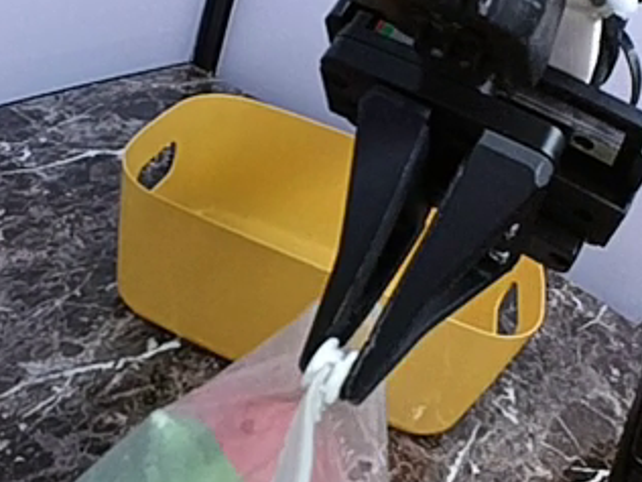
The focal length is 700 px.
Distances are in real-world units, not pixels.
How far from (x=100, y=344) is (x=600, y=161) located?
0.38 metres

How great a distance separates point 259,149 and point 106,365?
0.815ft

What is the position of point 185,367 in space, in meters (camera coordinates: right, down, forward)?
(-0.094, 0.089, 0.478)

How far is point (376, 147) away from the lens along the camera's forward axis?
18.0cm

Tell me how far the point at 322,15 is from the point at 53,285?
59.1cm

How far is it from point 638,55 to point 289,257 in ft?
1.79

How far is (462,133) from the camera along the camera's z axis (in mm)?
182

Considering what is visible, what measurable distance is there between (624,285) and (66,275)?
26.07 inches

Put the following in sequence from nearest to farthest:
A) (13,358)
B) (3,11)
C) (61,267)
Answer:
(13,358) → (61,267) → (3,11)

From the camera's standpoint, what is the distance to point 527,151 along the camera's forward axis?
0.17 metres

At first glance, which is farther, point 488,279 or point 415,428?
point 415,428

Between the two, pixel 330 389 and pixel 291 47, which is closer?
pixel 330 389

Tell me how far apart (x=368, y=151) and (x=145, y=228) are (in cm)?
29.4

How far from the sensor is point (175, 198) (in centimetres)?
59.4

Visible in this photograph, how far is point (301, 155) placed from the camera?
614 millimetres

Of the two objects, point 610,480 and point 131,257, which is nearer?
point 131,257

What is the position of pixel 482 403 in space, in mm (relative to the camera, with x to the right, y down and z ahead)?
(134, 130, 552)

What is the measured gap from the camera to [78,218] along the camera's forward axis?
1.894ft

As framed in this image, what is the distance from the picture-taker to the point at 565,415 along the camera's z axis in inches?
22.48

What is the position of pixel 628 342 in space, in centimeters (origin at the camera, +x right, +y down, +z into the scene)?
(33.8, 10.6, 70.9)

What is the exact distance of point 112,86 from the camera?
821 millimetres

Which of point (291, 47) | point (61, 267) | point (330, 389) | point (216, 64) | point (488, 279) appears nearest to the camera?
point (330, 389)

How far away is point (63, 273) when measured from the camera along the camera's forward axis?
0.52 metres
